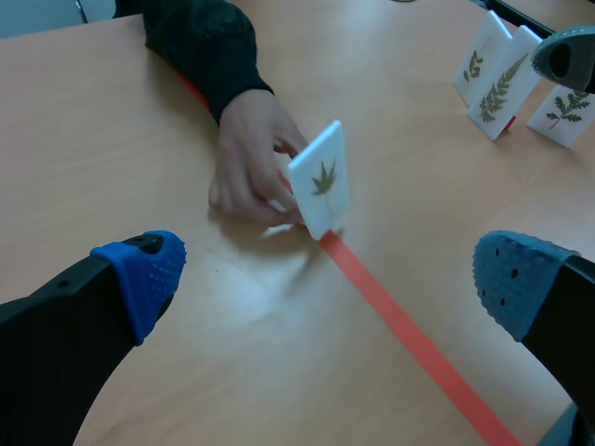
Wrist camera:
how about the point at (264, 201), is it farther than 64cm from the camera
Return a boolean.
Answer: False
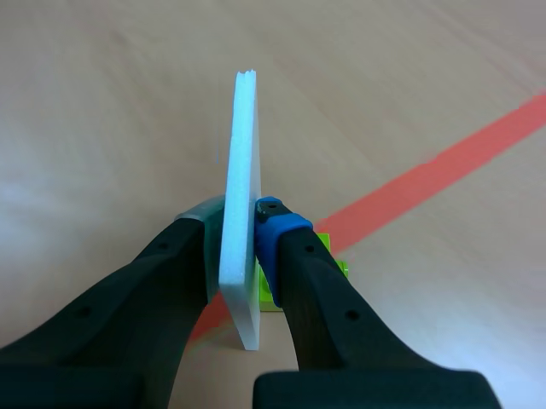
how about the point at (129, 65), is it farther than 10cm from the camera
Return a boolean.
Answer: True
